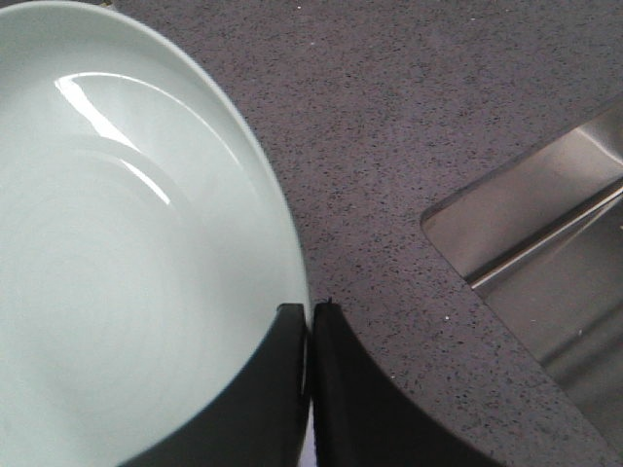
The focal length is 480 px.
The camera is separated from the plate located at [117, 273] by 153 millimeters.
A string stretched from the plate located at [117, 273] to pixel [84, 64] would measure 67 millimeters.
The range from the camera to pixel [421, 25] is 492 millimeters.
